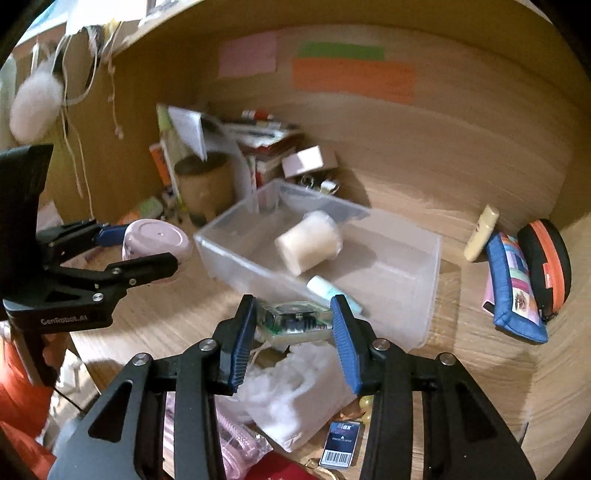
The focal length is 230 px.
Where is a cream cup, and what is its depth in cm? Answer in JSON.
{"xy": [307, 245], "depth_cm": 26.5}
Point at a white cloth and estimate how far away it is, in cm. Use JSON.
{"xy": [295, 403], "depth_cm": 13.0}
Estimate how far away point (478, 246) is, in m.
0.280
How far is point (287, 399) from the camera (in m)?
0.129
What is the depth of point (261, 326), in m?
0.112
